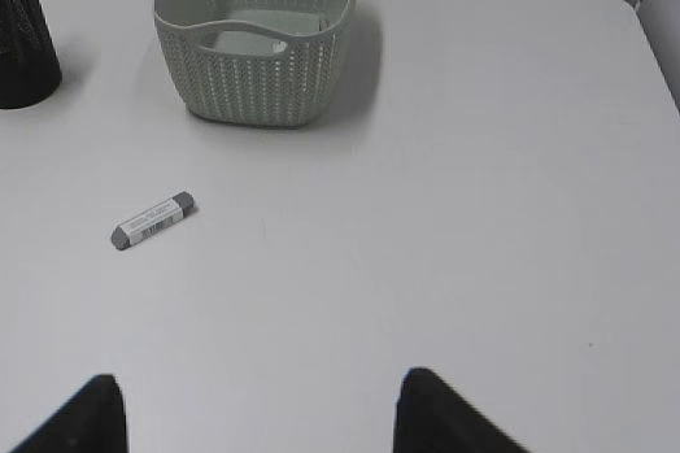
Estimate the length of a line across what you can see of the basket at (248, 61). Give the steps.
True size: about 13.5 cm
Edge pixels: (166, 63), (343, 63)
Size in pixels = 343 - 166 = 177 px
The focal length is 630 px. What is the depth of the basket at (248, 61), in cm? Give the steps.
Depth = focal length * true size / size in pixels = 630 * 13.5 / 177 = 48.1 cm
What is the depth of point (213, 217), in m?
0.46
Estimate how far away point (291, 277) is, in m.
0.42
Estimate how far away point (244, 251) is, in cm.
43.6
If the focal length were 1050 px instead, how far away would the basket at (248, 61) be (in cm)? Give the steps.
Depth = focal length * true size / size in pixels = 1050 * 13.5 / 177 = 80.1 cm
